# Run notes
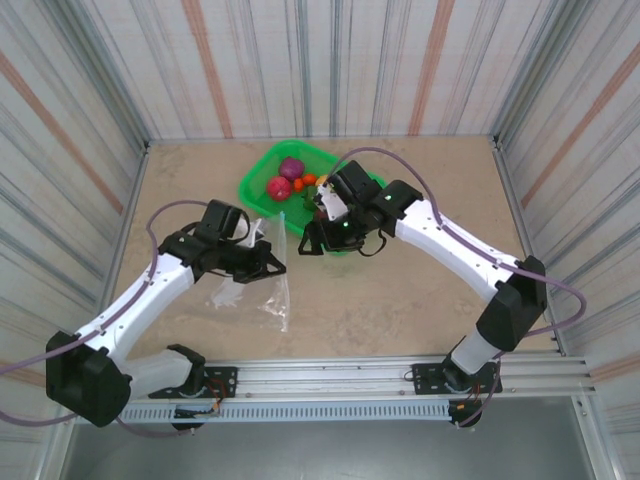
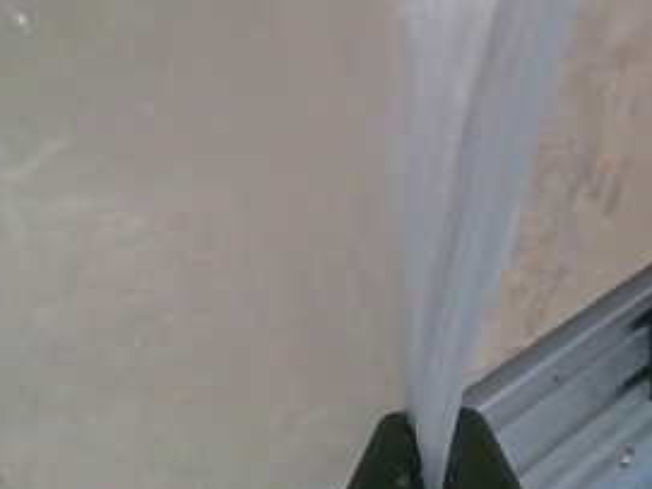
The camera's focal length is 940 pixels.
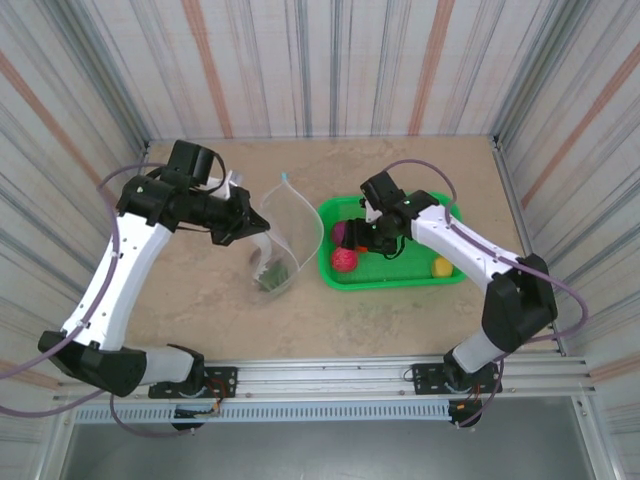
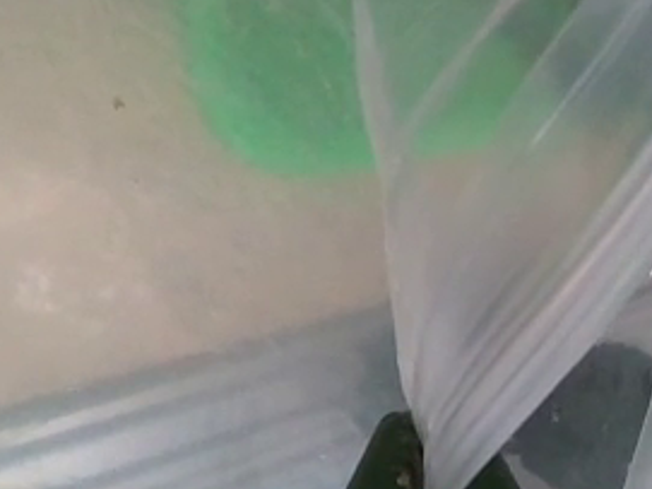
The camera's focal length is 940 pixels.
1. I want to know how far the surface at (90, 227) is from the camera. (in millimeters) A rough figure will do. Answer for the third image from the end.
~249 millimeters
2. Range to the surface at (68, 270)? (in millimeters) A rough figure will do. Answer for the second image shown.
~249 millimeters
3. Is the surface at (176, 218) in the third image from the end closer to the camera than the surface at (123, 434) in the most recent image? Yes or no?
yes
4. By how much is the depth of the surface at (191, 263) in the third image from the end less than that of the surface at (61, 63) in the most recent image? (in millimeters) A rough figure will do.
65 millimeters
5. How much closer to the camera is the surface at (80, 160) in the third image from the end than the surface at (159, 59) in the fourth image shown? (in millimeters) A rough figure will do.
101 millimeters
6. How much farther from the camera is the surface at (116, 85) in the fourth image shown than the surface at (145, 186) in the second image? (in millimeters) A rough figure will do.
89 millimeters
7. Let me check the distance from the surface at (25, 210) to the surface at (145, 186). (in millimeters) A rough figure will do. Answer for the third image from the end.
~32 millimeters
